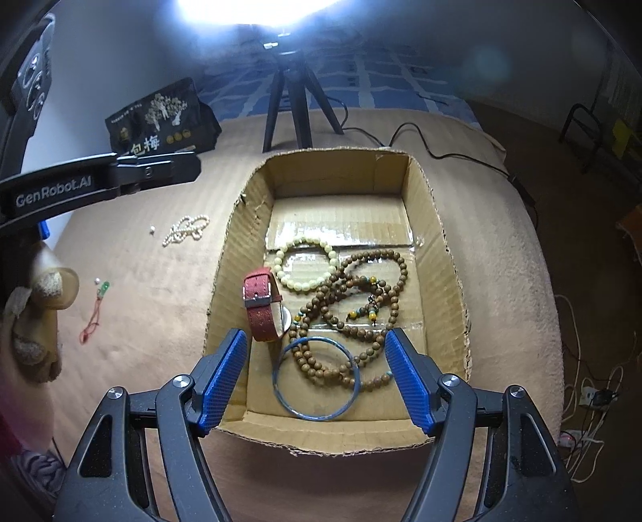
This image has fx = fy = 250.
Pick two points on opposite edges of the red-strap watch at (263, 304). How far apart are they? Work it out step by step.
Actual span ≈ 5.4 cm
Opposite edges: (255, 270), (273, 340)
Span in pixels = √((273 − 255)² + (340 − 270)²) = 72 px
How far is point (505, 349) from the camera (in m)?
0.178
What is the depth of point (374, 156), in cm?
24.0
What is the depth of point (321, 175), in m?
0.268
